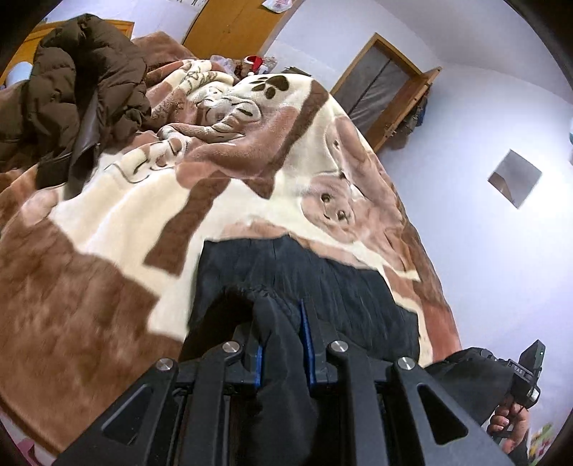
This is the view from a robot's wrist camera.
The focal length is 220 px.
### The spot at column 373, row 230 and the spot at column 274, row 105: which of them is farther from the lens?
spot at column 373, row 230

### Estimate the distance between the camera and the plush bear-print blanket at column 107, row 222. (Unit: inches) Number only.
11.2

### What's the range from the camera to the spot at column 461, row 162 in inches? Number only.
48.9

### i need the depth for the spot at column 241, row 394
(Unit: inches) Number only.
2.4

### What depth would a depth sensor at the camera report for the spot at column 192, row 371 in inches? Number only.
2.6

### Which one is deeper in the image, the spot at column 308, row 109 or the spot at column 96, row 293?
spot at column 308, row 109

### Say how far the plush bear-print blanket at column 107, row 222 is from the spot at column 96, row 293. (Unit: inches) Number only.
5.0

